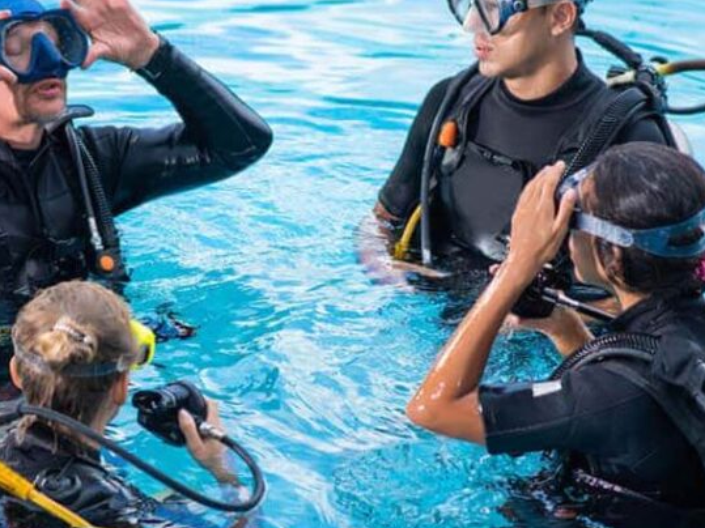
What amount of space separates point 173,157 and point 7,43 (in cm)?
73

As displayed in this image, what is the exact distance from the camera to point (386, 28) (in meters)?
9.19

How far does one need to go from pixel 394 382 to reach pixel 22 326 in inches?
78.0

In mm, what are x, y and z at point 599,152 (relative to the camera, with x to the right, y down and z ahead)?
(776, -352, 5313)

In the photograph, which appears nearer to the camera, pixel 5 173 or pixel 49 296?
pixel 49 296

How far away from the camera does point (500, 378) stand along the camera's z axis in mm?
5373

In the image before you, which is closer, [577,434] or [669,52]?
[577,434]

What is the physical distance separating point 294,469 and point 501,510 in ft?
2.46

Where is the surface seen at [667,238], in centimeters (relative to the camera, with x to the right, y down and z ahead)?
(73, -6, 391)

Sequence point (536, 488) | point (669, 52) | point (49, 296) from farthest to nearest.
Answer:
point (669, 52)
point (536, 488)
point (49, 296)

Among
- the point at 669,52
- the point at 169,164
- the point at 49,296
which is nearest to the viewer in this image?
the point at 49,296

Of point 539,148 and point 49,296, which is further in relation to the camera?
point 539,148

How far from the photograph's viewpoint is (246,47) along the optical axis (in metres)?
8.84

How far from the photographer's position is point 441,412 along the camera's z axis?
3966mm

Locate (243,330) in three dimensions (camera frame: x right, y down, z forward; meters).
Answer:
(-0.38, 0.23, 5.78)

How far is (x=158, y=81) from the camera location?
17.0ft

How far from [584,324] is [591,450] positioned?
792 mm

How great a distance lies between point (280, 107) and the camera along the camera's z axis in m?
7.99

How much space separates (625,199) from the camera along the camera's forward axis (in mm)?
3904

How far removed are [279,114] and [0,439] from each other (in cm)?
425

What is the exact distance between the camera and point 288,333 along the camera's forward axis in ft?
18.9

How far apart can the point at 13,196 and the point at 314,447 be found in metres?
1.20

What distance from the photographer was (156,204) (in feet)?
22.3
